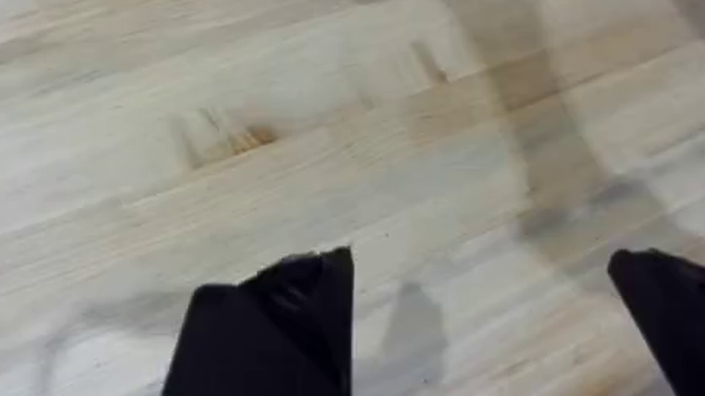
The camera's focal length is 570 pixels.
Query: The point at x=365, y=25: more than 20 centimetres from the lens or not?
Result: yes
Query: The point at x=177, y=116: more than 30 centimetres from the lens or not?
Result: yes
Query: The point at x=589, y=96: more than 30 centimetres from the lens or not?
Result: yes
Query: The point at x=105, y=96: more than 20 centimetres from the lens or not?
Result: yes
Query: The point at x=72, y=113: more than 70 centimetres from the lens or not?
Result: no
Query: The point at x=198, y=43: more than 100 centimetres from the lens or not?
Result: no
